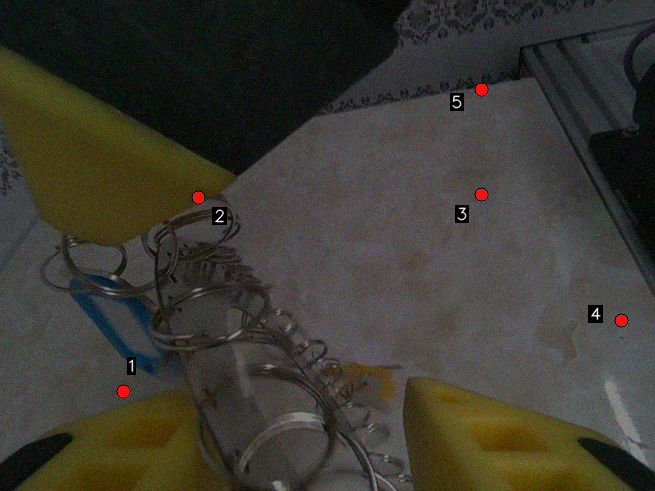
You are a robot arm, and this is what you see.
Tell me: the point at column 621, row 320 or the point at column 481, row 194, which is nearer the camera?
the point at column 621, row 320

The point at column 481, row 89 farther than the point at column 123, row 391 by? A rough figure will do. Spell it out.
six inches

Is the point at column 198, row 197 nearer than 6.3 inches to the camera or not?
yes

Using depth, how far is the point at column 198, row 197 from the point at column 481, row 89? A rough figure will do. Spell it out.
twenty-one inches

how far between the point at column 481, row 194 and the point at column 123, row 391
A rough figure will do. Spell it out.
fifteen inches

